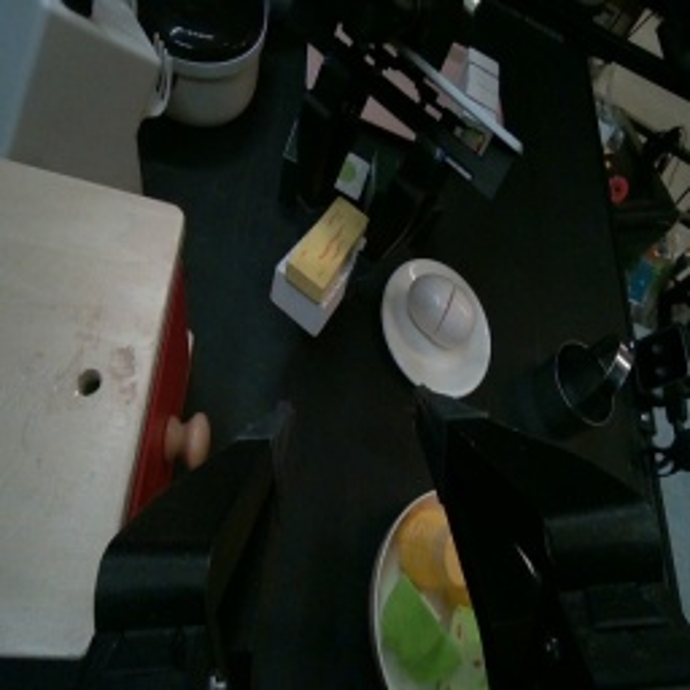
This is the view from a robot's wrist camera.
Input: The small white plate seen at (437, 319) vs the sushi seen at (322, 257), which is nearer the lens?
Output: the sushi
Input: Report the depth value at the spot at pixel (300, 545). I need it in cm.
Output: around 26.6 cm
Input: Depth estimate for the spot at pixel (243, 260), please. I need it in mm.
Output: around 320 mm
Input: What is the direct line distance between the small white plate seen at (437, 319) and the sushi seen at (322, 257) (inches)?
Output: around 4.6 in
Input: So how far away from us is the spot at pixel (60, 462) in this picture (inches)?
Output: around 5.7 in
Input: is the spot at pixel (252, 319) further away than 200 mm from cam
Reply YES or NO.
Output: YES
